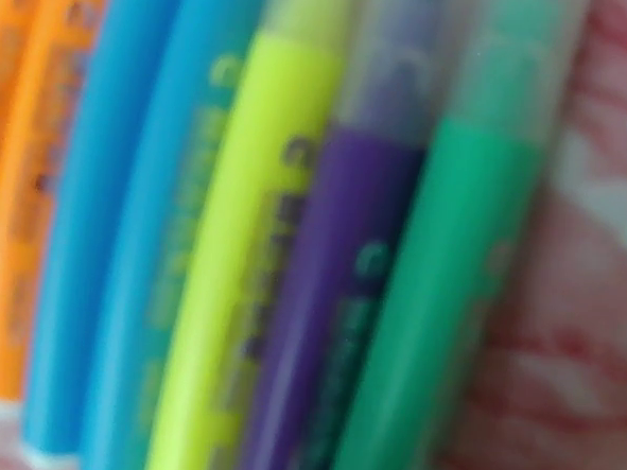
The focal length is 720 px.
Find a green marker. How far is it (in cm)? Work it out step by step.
Position in the image: (434, 336)
Edges: (394, 263), (499, 295)
Apparent span = √((499 − 394)² + (295 − 263)²) = 110 px
Actual span ≈ 1.5 cm
Distance from the camera = focal length × actual span / apparent span = 720 × 1.5 / 110 = 9.8 cm
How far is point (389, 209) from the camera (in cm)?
9.7
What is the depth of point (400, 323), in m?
0.10
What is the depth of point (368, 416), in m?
0.10
